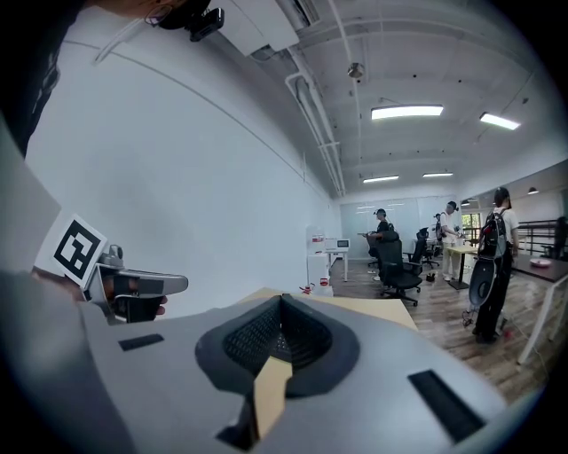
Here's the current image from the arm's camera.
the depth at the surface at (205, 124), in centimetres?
Its depth is about 64.2 centimetres.

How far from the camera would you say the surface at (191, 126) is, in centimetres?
Its depth is about 56.3 centimetres.

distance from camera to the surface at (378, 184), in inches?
The depth is 168.8 inches.

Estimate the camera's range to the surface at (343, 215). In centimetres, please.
492.9 centimetres.

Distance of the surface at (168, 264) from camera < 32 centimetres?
Nope.

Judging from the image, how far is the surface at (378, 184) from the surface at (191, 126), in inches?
The distance is about 221.4 inches.

